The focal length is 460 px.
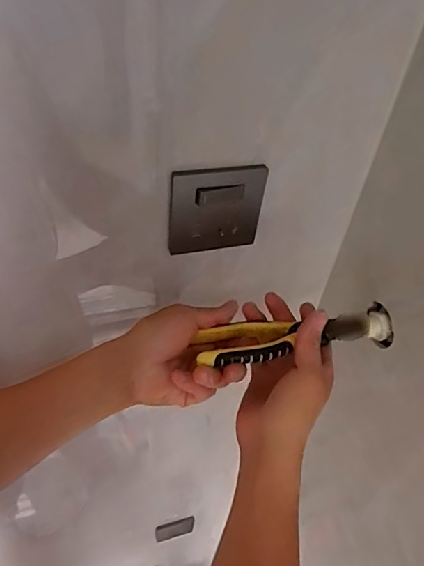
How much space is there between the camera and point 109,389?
405 mm

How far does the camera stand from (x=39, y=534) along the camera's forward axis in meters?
1.451

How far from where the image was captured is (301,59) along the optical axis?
1.172 feet

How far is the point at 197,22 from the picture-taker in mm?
311

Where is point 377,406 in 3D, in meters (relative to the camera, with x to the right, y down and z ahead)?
(0.182, 0.136, 0.506)

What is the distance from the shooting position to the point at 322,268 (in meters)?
0.519

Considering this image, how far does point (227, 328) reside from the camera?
46.2cm

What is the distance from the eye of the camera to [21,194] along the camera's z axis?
1.186ft

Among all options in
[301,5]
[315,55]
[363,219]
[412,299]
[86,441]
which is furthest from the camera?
[86,441]

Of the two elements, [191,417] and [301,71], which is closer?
[301,71]

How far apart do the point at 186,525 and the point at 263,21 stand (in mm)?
992

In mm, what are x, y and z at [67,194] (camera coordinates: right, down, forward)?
(-117, -72, 375)

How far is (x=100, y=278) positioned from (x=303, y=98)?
241mm

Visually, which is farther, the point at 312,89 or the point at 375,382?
the point at 375,382

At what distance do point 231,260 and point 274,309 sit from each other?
68mm

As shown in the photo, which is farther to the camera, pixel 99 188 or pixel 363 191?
pixel 363 191

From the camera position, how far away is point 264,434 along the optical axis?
0.406 meters

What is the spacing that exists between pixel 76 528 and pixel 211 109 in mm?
1516

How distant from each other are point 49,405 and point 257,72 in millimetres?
322

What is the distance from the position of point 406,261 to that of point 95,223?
0.928 ft

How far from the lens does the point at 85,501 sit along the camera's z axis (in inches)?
60.46

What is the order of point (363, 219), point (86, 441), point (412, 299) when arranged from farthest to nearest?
point (86, 441) → point (363, 219) → point (412, 299)

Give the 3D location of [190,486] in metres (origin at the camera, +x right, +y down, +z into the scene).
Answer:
(-0.074, 0.696, 1.570)
